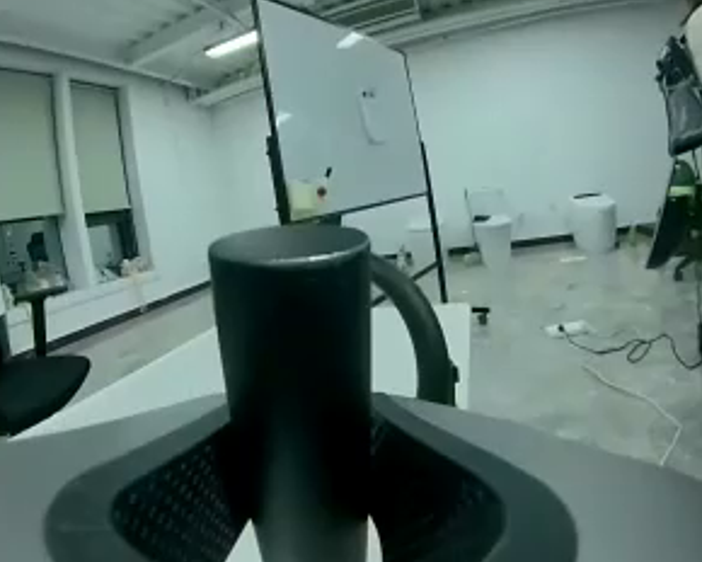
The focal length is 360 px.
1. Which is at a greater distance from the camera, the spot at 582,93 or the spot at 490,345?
The spot at 582,93.
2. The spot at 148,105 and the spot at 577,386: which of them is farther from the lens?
The spot at 148,105.
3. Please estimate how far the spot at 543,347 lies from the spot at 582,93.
About 3.11 meters.
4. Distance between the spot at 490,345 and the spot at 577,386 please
About 0.58 meters.
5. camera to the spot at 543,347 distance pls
About 1.80 meters.
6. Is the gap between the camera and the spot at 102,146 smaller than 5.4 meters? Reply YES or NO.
YES.
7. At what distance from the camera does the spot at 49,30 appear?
About 2.18 meters.
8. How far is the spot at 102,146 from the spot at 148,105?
About 0.77 meters.
